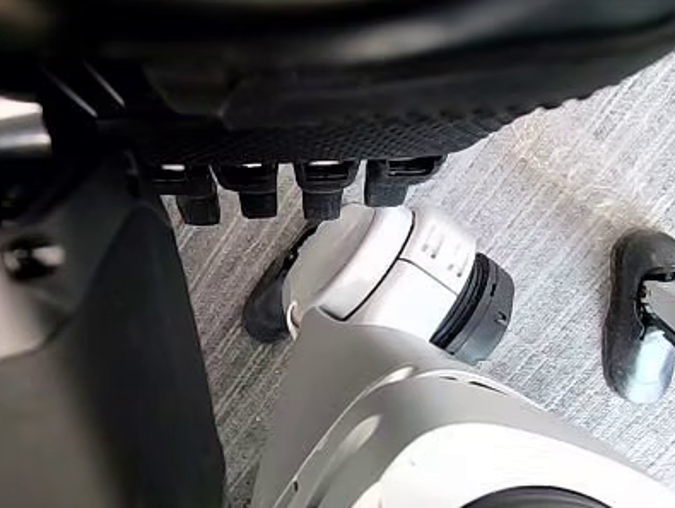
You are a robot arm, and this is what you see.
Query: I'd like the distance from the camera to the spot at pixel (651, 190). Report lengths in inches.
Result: 24
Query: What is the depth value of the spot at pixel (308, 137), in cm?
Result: 8
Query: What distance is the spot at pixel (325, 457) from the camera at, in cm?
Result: 15
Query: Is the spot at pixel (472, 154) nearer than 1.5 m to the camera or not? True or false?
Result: True.
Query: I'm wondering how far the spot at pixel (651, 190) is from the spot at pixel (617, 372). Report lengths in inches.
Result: 8
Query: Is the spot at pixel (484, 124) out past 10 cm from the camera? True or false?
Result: False.
